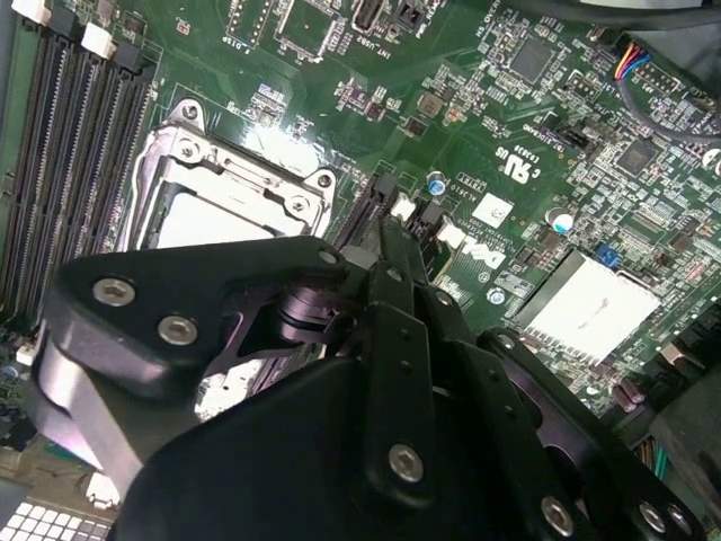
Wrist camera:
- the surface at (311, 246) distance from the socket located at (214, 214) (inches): 3.1
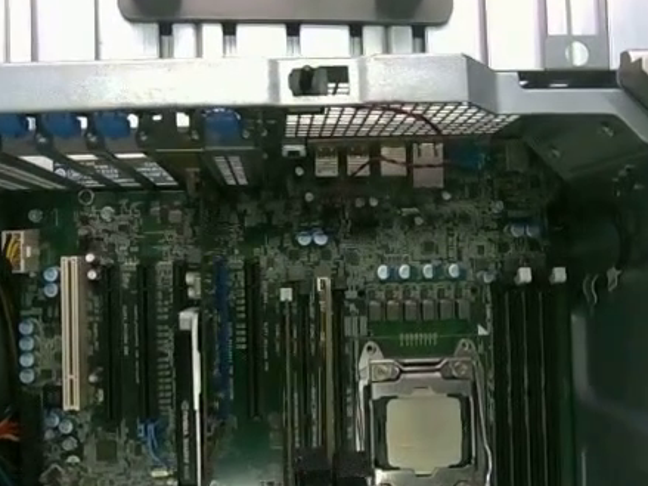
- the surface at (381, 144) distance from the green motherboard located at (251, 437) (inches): 7.2
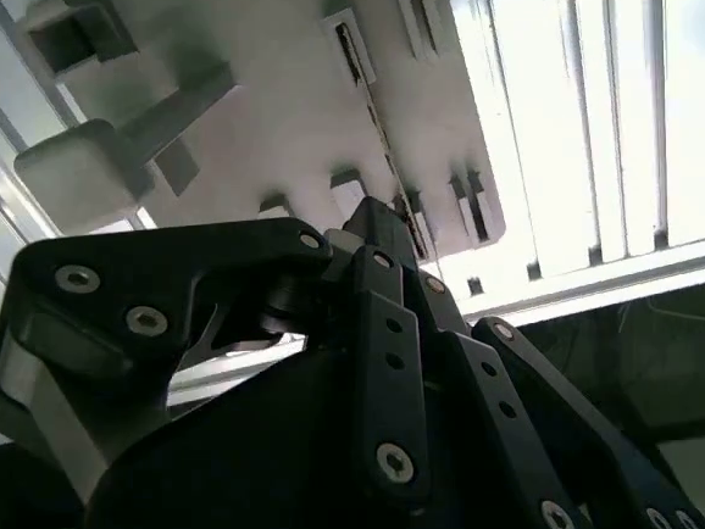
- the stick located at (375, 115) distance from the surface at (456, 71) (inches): 1.9
